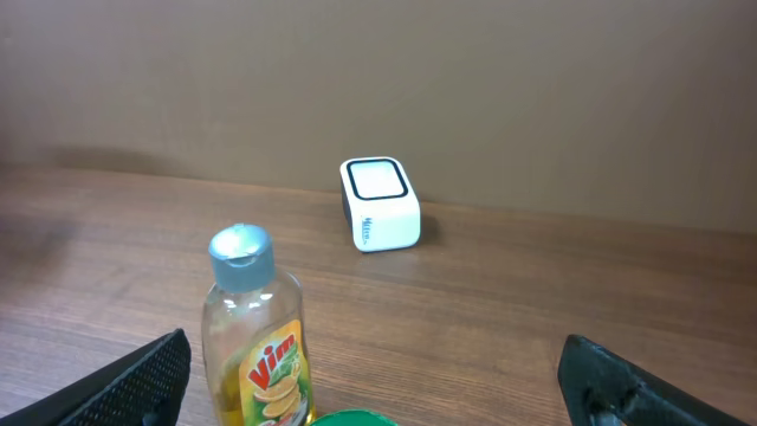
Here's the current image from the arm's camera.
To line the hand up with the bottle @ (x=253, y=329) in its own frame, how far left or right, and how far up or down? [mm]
64 mm to the left; 68 mm down

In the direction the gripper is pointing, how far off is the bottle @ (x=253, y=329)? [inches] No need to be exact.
3 in

